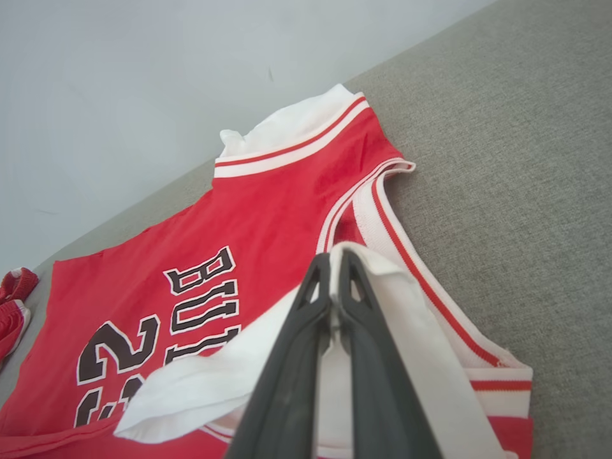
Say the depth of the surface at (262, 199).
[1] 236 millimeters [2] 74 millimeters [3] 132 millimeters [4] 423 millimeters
1
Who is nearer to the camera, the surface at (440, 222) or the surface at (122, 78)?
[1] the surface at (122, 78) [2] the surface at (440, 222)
2
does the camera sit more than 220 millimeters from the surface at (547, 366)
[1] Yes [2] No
2
